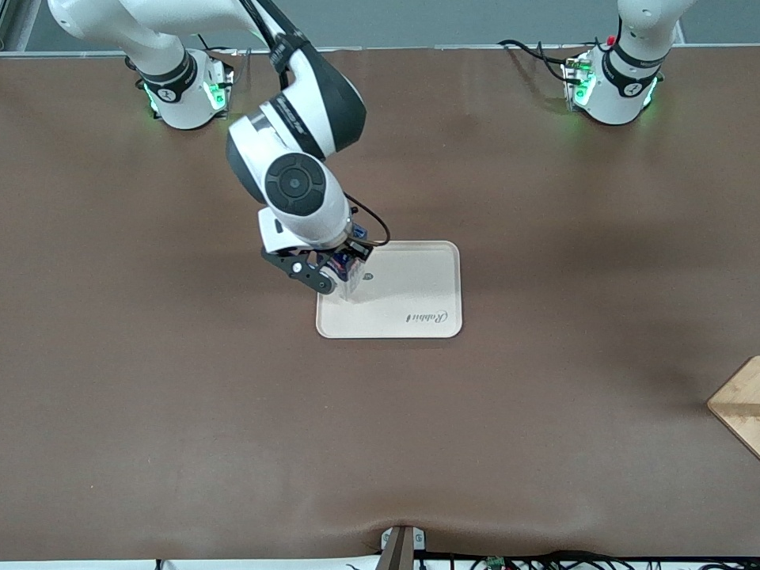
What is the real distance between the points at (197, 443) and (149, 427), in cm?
10.6
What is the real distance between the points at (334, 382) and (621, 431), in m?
0.57
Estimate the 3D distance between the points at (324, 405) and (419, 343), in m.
0.23
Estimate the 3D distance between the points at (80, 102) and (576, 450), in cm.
141.8
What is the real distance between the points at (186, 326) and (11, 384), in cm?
36.4
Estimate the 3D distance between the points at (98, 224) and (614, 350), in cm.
117.3
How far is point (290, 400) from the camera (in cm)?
105.0
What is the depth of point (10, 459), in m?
1.02
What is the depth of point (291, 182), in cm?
56.2
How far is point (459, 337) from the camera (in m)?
1.09
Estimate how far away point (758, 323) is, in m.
1.09
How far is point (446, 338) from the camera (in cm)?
108.4
